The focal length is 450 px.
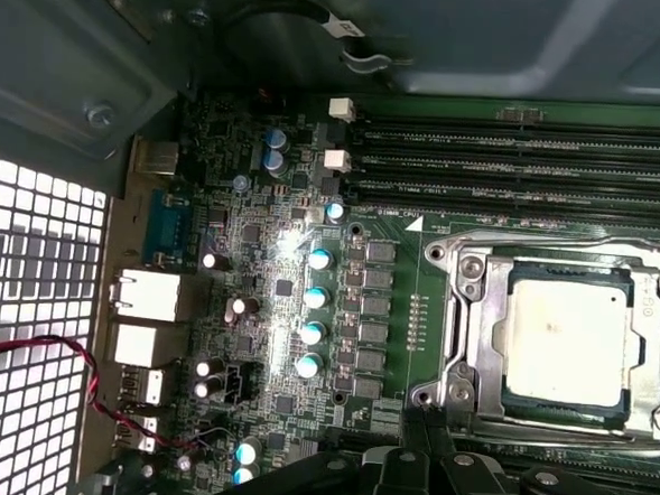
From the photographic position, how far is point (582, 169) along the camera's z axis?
0.167 meters

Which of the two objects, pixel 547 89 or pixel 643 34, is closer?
pixel 643 34

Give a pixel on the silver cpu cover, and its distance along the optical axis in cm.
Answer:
(479, 344), 16.1 cm

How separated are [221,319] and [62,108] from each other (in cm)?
9.9

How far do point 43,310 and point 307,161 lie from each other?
108mm

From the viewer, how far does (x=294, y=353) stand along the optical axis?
177 millimetres

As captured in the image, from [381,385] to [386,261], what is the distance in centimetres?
4.7

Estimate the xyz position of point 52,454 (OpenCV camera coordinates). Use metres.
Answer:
(-0.089, 0.066, 0.140)

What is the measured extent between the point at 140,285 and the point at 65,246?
0.029m

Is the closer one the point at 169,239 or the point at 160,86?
the point at 160,86

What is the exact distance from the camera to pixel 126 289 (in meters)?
0.159

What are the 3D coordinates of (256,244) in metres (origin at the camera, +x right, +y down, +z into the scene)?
(-0.031, -0.001, 0.184)

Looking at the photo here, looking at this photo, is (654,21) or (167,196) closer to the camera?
(654,21)

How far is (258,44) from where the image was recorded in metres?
0.152

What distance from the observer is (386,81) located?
0.177 m

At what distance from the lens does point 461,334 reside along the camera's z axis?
0.164 meters

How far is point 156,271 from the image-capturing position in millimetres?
160

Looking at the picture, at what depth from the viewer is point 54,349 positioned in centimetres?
13.7

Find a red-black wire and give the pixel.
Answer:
(92, 386)
